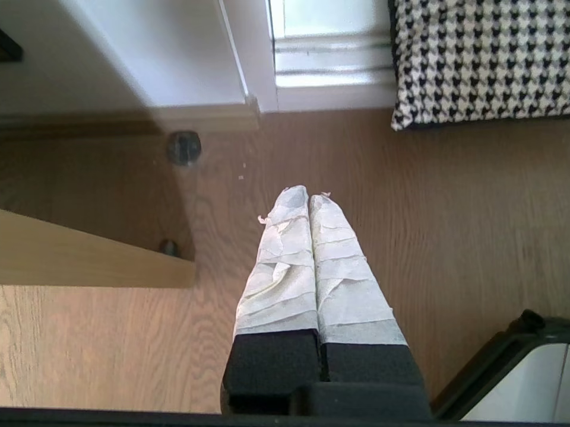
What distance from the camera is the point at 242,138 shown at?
0.669 metres

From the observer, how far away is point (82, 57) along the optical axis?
482mm

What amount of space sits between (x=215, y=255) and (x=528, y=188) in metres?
0.526

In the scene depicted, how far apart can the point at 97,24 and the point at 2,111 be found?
29.5 centimetres

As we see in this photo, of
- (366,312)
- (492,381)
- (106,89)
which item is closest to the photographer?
(366,312)

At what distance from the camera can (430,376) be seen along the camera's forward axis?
600 mm

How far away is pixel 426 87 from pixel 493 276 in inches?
12.56

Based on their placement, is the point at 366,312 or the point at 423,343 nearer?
the point at 366,312

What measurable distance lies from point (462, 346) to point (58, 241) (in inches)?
23.07

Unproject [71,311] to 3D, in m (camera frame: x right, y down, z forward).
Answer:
(-0.355, 0.162, 0.623)

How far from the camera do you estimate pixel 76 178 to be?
65.7cm

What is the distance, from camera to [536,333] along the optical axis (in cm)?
38.8

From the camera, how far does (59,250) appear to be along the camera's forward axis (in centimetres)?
25.4

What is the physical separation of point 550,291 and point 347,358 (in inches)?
26.97

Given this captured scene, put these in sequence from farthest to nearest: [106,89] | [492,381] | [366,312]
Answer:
[106,89]
[492,381]
[366,312]

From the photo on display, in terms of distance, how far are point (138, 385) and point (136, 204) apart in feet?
0.968

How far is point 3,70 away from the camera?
1.620 ft

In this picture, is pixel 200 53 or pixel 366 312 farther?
pixel 200 53

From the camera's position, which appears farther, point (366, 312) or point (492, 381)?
point (492, 381)

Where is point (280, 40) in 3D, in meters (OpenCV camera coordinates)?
(-0.008, -0.284, 0.636)

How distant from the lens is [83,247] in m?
0.282

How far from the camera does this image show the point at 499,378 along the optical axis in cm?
36.9

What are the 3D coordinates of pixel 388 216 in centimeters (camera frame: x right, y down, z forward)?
(16.9, 0.5, 64.3)
